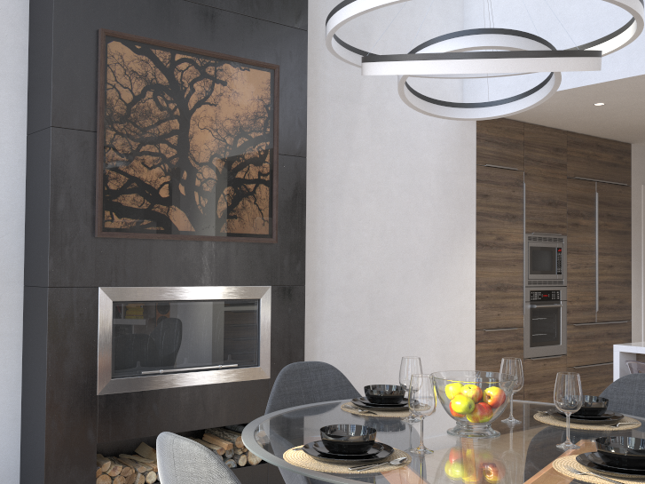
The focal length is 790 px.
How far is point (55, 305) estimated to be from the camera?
3561 mm

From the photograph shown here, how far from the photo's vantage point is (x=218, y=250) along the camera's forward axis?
13.6 feet

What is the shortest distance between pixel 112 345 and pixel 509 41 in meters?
2.36

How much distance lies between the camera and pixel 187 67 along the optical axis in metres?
4.01

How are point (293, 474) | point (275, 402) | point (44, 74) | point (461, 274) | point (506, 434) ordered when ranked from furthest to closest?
point (461, 274) → point (44, 74) → point (275, 402) → point (293, 474) → point (506, 434)

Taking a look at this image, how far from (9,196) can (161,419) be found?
4.33 ft

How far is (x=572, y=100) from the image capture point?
5.60 m

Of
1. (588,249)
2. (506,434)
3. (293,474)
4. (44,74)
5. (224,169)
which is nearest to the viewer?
(506,434)

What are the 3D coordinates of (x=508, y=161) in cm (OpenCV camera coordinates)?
(147, -64, 626)

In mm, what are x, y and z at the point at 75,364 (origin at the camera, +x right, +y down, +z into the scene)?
(-1145, 568, 3617)

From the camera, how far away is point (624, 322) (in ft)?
24.0

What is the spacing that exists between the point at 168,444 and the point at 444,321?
4032 mm

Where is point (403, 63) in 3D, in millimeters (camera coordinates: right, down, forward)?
(238, -527, 2337)

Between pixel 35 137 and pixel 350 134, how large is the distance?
214cm

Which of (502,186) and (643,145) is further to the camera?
(643,145)

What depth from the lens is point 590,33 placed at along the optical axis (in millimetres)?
5124

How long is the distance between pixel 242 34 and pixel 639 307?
5007 mm

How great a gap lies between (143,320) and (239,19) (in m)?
1.69

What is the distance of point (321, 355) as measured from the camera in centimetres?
498

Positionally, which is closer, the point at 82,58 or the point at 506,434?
the point at 506,434

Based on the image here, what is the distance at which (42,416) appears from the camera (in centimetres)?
355

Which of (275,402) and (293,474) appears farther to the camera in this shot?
(275,402)

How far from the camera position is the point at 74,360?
361cm
